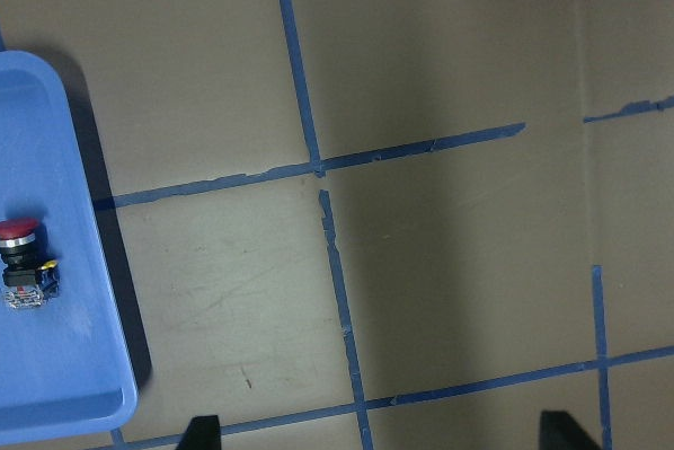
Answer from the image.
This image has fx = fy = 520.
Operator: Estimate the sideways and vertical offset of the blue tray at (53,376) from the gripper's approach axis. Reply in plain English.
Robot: It's 28.0 cm to the left and 10.9 cm down in the gripper's frame.
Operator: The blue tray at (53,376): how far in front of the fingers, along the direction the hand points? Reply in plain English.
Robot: Roughly 32.3 cm ahead of the tips.
